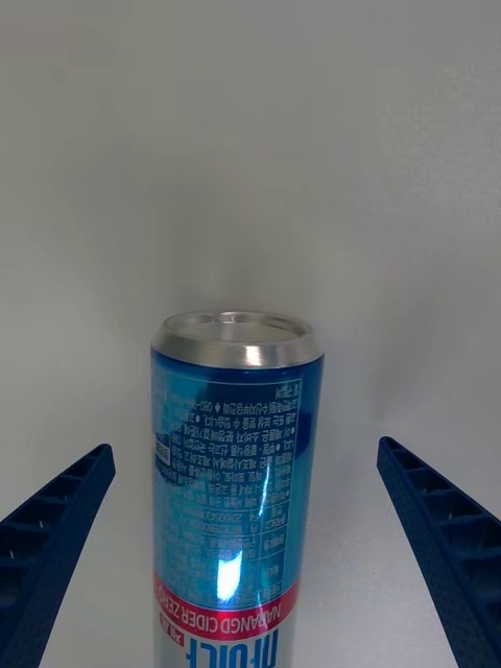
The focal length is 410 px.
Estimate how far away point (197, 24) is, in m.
0.13
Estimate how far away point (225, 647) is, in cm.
12.3
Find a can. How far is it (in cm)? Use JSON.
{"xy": [235, 419], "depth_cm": 10.5}
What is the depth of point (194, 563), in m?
0.12
